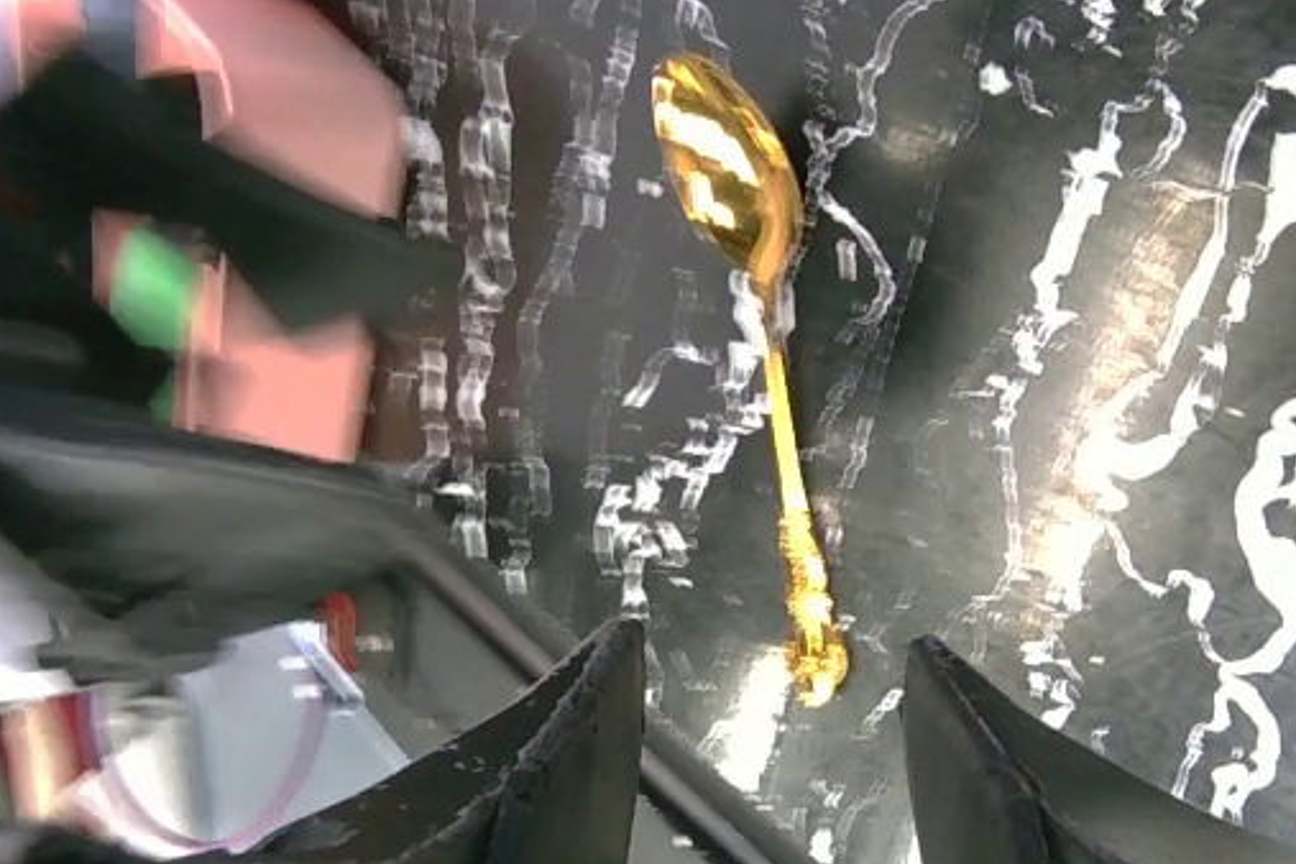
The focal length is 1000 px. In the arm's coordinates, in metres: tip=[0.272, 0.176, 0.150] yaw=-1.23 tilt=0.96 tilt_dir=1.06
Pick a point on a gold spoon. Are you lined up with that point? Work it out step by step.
Gold spoon: at (722, 149)
Where the gripper would land, going straight down: (1150, 512)
Gap right in the image ~ -0.119 m
Gap up in the image ~ 0.095 m
Image right, in the arm's axes = (cos(yaw), sin(yaw)) = (cos(-1.23), sin(-1.23)) = (0.334, -0.942)
Image up, in the arm's axes = (-sin(yaw), cos(yaw)) = (0.942, 0.334)
Move = gap right * image right + gap up * image up = -0.119 * (0.334, -0.942) + 0.095 * (0.942, 0.334) = (0.050, 0.144) m
Target = tip + move = (0.272, 0.176) + (0.050, 0.144) = (0.322, 0.320) m
Length of the move = sqrt(0.050**2 + 0.144**2) = 0.152 m
Lined up (within 0.02 m)? 0.152 >= 0.02, so no
